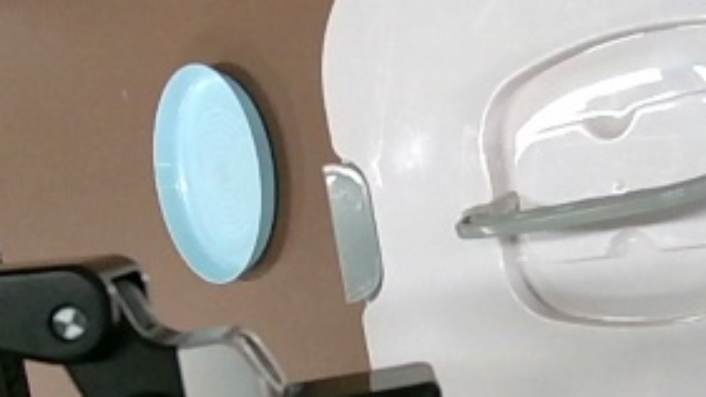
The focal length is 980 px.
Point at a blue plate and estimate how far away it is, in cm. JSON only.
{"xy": [214, 149], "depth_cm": 81.2}
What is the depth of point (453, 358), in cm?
40.9
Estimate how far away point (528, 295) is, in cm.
37.7
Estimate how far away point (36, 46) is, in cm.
109.7
